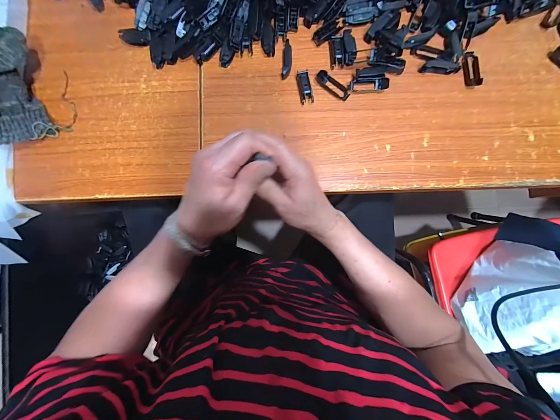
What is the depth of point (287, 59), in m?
0.360
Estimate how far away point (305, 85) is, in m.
0.354
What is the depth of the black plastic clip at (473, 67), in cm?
36.4
